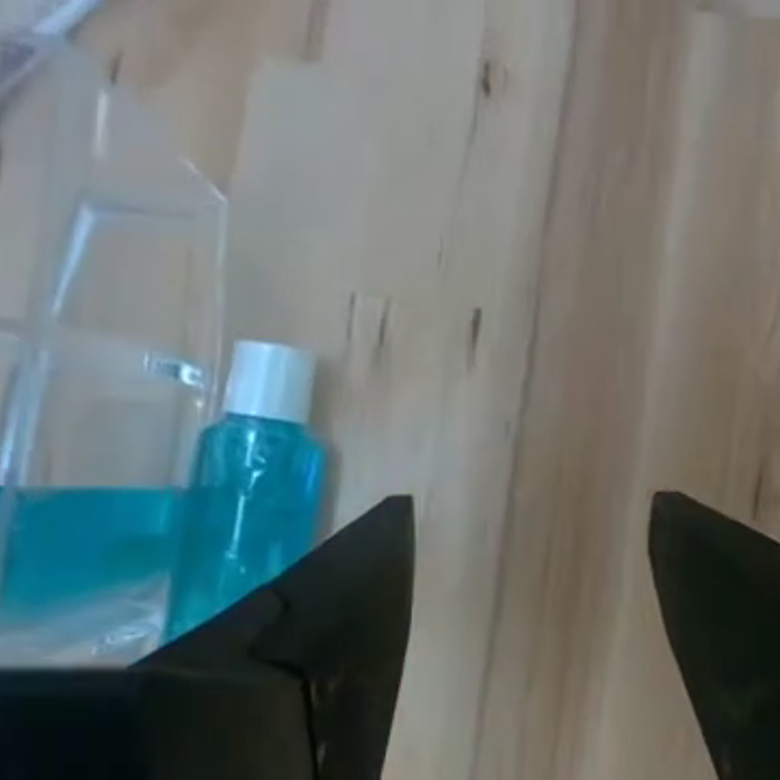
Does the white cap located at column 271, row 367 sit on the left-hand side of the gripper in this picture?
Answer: yes
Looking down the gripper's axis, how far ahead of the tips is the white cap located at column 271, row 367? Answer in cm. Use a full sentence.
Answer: The axial distance from the jaws to the white cap located at column 271, row 367 is 8.1 cm.
